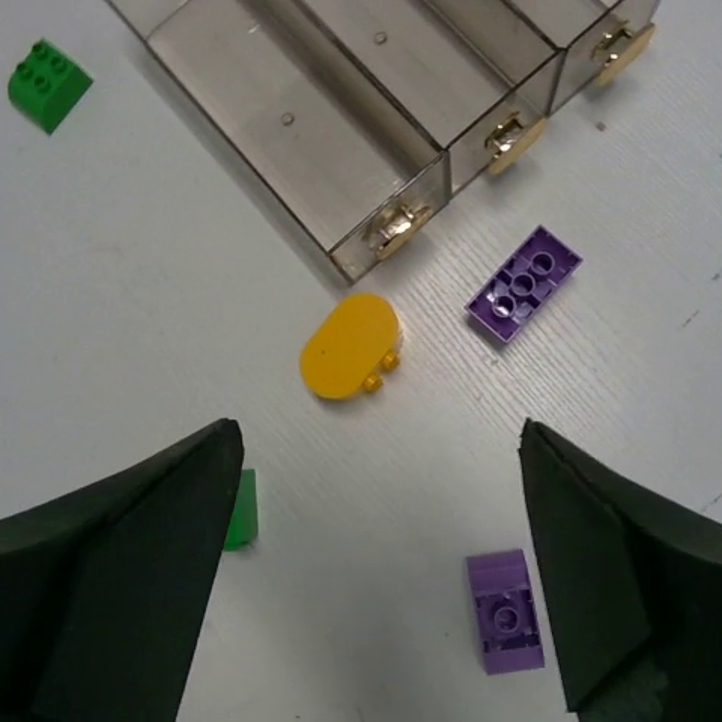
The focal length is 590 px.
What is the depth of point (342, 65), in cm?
37.2
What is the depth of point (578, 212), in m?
0.349
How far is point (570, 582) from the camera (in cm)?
10.0
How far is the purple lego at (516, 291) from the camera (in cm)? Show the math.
Actual size ≈ 6.2 cm
Edges: (485, 327), (560, 243)
Size in the image = √((560 − 485)² + (327 − 243)²) = 113 px
Distance from the camera = focal length × actual size / size in the image = 590 × 6.2 / 113 = 32.4 cm
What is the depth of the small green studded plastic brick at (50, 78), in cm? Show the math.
Actual size ≈ 4.5 cm
Edges: (24, 112), (68, 58)
Size in the image = √((68 − 24)² + (112 − 58)²) = 70 px
Distance from the camera = focal length × actual size / size in the image = 590 × 4.5 / 70 = 37.9 cm
